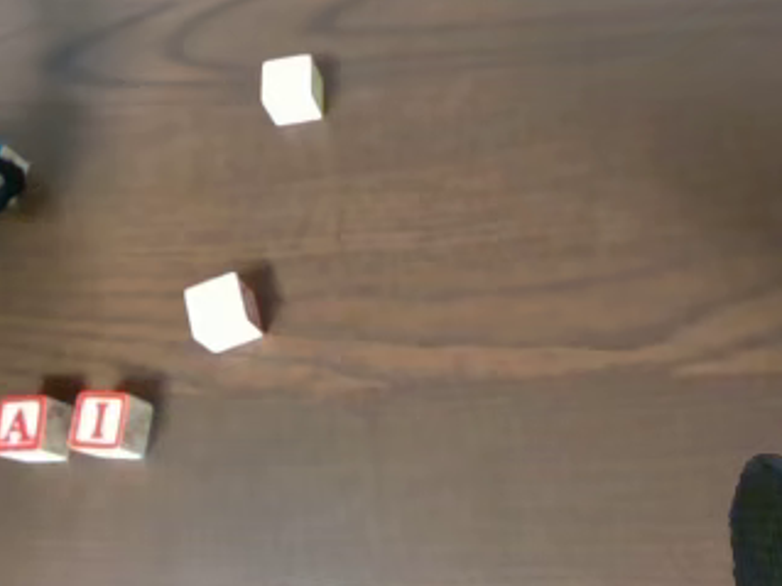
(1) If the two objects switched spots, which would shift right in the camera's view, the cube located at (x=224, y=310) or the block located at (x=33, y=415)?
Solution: the block
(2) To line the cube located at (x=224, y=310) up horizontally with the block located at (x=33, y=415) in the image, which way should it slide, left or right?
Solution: left
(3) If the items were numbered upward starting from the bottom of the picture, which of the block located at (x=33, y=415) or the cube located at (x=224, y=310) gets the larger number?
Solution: the cube
